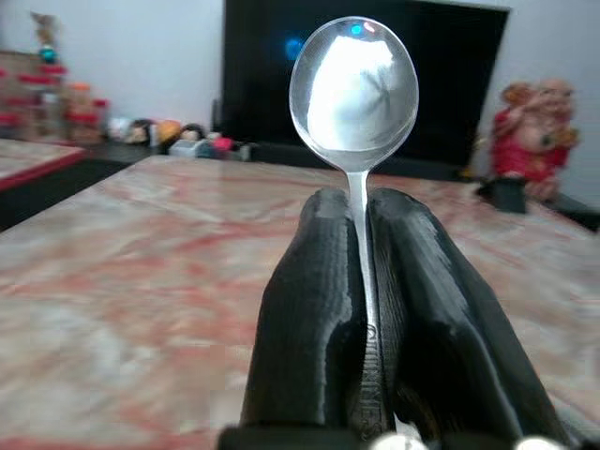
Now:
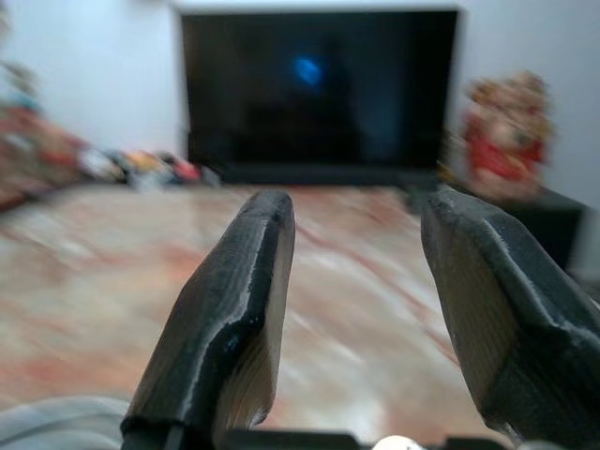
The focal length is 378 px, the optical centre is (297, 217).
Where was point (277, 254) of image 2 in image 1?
on the gripper
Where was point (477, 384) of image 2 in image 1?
on the gripper
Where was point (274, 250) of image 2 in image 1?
on the gripper
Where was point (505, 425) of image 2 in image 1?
on the gripper
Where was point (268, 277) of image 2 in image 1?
on the gripper
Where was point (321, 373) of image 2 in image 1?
hidden
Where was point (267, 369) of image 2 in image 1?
on the gripper
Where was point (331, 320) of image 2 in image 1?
hidden
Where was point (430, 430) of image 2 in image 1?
out of view
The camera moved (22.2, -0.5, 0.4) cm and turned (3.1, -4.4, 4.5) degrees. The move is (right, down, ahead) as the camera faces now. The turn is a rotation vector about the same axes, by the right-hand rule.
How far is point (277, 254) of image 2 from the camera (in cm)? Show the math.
Same point in image 1: it moves with the camera, so can't triangulate
Depth by eye ~ 7.0 cm
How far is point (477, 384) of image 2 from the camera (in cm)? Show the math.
Same point in image 1: it moves with the camera, so can't triangulate
Depth by eye ~ 7.0 cm
